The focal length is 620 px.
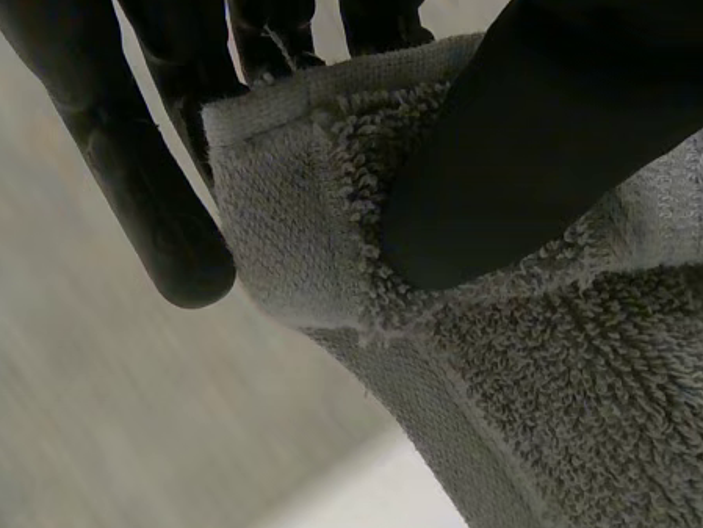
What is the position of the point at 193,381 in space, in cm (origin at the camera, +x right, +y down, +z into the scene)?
(-16.0, 11.9, 61.9)

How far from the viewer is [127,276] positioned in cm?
59.8

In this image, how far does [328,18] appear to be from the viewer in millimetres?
623

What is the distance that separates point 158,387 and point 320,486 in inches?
7.42

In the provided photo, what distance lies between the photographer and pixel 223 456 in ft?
2.073

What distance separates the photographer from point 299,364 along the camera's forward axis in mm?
642

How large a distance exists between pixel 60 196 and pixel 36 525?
325mm

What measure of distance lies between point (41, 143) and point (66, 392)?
237mm

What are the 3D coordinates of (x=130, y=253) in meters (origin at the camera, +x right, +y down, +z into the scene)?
(-0.213, -0.010, 0.598)

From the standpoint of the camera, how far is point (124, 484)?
61.2 centimetres

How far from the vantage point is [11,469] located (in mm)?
587

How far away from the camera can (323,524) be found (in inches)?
20.59

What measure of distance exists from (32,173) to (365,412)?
405 mm

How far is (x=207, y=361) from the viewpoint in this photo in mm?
621

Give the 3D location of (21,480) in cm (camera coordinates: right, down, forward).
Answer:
(-32.3, 21.1, 59.0)

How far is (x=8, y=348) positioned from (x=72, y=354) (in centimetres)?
5.7

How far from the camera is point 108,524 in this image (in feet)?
2.007

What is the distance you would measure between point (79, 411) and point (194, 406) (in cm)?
11.0
